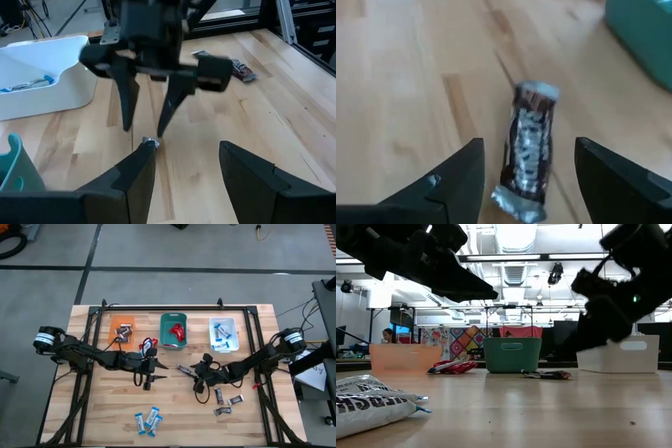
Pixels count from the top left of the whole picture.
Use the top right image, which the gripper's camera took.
[request] Can you estimate how wide the crinkly silver-grey bar at pixel x=529, y=153 actually is? [cm] Answer in a sentence.
[reply] For the crinkly silver-grey bar at pixel x=529, y=153, the width is 2.4 centimetres.
[request] How far does the crinkly silver-grey bar at pixel x=529, y=153 lie from the point of view of this shot? [cm] Answer in a sentence.
[reply] The crinkly silver-grey bar at pixel x=529, y=153 has a depth from the camera of 13.3 centimetres.
